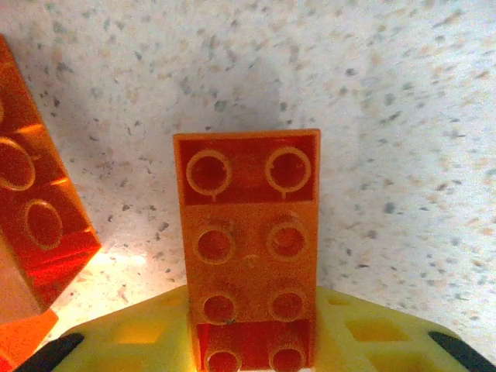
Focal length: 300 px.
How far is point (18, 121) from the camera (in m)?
0.077
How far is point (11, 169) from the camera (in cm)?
7.1
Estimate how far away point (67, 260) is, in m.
0.078
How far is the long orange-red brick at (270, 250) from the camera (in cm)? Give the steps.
Actual size ≈ 3.3 cm
Endpoints: (184, 250), (317, 250)
Apparent size = 317 - 184 = 133 px
Distance from the camera = focal length · actual size / apparent size = 300 · 3.3 / 133 = 7.4 cm
